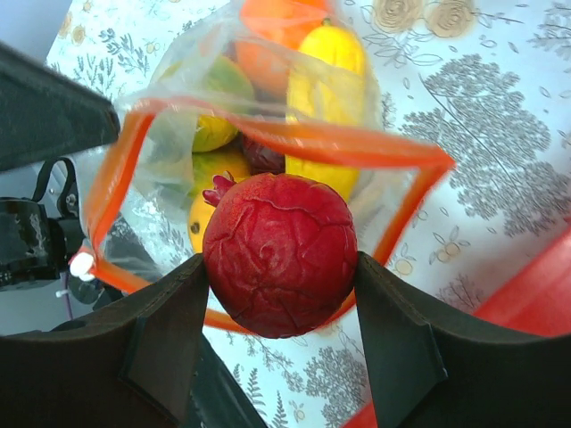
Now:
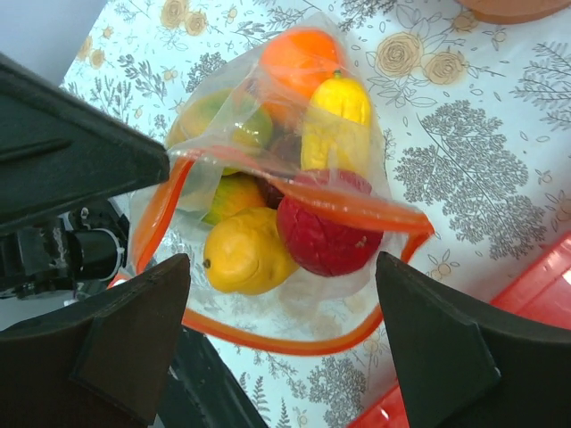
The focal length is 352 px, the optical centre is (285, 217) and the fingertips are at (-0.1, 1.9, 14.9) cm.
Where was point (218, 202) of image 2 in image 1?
[201, 179]
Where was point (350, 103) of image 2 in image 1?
[342, 49]
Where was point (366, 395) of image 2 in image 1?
[366, 388]
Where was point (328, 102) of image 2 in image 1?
[317, 48]
